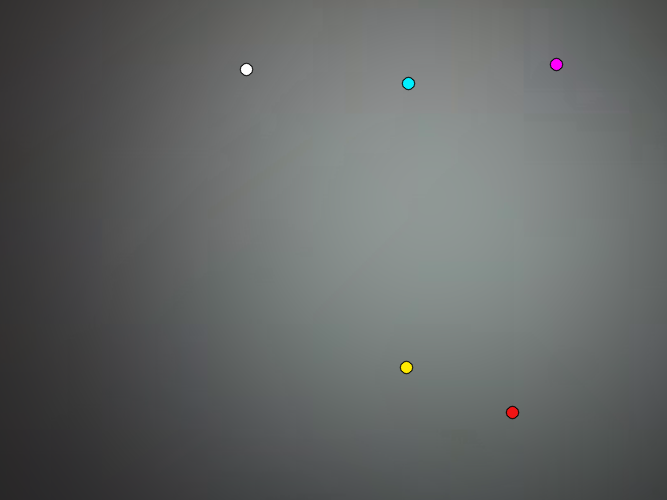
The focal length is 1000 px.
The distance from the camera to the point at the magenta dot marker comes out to 24.1 inches.
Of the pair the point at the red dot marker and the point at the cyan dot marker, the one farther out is the point at the cyan dot marker.
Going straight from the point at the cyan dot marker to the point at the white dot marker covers 3.7 inches.
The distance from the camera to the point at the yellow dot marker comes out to 19.2 inches.
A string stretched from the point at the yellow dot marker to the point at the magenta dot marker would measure 9.1 inches.
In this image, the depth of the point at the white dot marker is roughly 21.4 inches.
